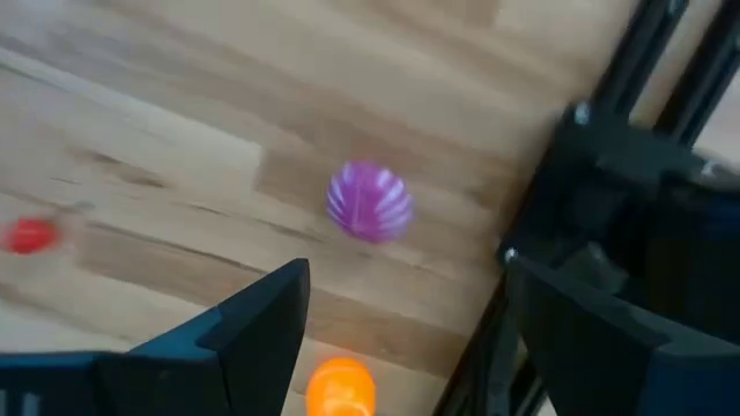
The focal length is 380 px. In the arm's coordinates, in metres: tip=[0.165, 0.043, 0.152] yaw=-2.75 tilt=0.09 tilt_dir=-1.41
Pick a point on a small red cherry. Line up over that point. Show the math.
Small red cherry: pixel (31, 235)
Spot straight below the gripper: (387, 181)
Error right in the picture ≈ -0.237 m
Error up in the picture ≈ -0.035 m
Picture right, in the arm's axes = (cos(yaw), sin(yaw)) = (cos(-2.75), sin(-2.75)) = (-0.924, -0.382)
Picture up, in the arm's axes = (-sin(yaw), cos(yaw)) = (0.382, -0.924)
Move = error right · picture right + error up · picture up = -0.237 · (-0.924, -0.382) + (-0.035) · (0.382, -0.924) = (0.206, 0.123) m
New position = tip + move = (0.165, 0.043) + (0.206, 0.123) = (0.371, 0.166) m
Length of the move = √(0.206² + 0.123²) = 0.240 m
Lined up before the move (within 0.02 m)? 0.240 ≥ 0.02, so no
